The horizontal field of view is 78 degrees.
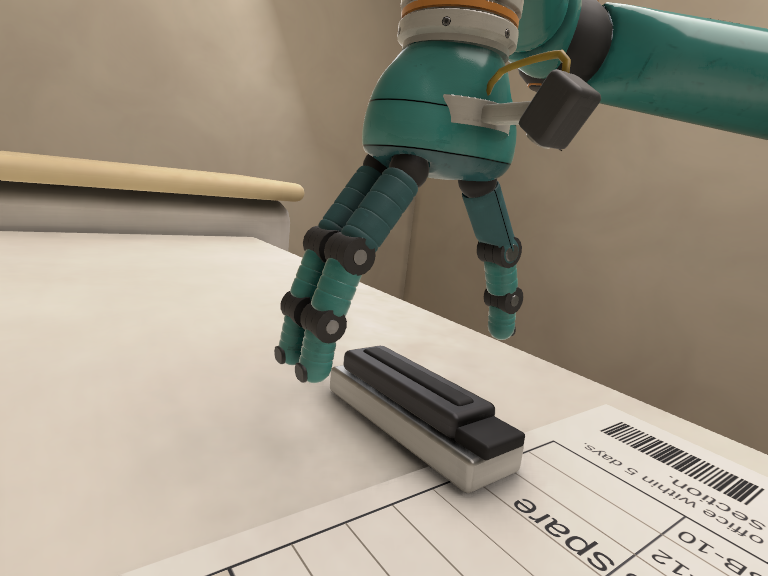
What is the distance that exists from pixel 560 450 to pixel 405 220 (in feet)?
9.01

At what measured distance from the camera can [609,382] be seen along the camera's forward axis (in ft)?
6.56

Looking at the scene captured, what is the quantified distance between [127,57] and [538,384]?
219.8 centimetres

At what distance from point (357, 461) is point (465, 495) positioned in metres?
0.06

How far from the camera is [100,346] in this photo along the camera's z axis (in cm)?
35.4

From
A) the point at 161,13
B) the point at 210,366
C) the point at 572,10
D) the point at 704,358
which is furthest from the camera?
the point at 161,13

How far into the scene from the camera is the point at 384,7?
2539mm

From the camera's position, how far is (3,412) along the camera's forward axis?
254mm

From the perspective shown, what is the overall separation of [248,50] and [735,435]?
8.276ft

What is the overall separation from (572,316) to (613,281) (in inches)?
9.73

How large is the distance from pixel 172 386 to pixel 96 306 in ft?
0.65

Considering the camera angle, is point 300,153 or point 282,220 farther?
point 300,153

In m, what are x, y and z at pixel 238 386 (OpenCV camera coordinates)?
(-0.097, 0.066, 0.314)

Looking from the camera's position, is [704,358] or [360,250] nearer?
[360,250]

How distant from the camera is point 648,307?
6.101 ft

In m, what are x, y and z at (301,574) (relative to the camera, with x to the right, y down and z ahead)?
(-0.030, 0.104, 0.170)

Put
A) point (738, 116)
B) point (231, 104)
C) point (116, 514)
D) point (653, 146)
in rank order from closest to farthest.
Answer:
point (116, 514) < point (738, 116) < point (653, 146) < point (231, 104)

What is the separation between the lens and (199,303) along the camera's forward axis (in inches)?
19.27

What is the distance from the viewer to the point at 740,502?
0.802 ft

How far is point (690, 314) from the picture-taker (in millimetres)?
1740

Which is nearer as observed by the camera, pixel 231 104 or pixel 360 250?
pixel 360 250

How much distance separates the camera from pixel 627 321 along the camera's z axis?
192.9 cm

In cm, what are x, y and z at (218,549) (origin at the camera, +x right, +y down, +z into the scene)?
(-6.2, 9.8, 17.7)
